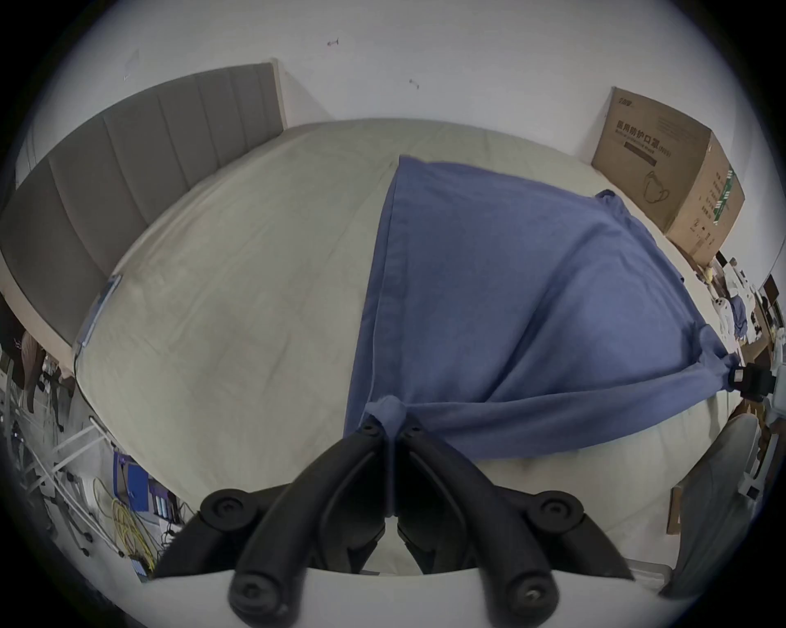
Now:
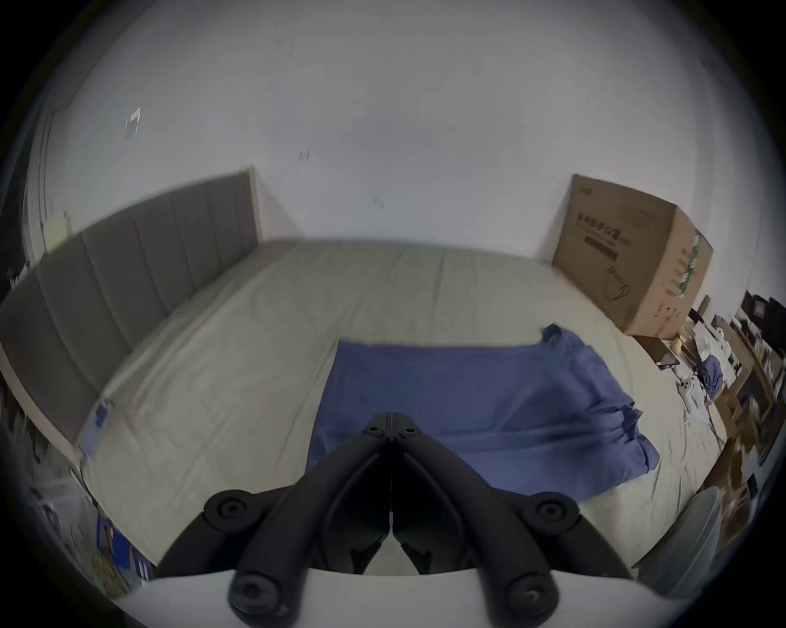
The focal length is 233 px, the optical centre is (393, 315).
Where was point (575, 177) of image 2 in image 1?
[614, 89]
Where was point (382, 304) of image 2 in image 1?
[433, 145]
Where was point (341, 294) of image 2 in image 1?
[387, 140]
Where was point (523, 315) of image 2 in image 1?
[573, 180]
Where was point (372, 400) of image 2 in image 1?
[444, 193]
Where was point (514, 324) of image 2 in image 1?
[567, 182]
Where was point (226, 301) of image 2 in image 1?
[257, 159]
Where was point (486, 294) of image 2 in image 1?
[534, 159]
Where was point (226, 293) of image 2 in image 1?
[256, 156]
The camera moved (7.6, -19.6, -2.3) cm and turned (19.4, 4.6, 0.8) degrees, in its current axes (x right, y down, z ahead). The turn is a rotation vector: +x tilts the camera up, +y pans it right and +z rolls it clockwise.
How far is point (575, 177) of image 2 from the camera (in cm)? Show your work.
Match in image 1: (614, 89)
Lens distortion: too large to triangulate
Estimated depth ≈ 76.4 cm
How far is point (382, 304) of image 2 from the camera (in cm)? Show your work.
Match in image 1: (433, 145)
Lens distortion: too large to triangulate
Estimated depth ≈ 57.2 cm
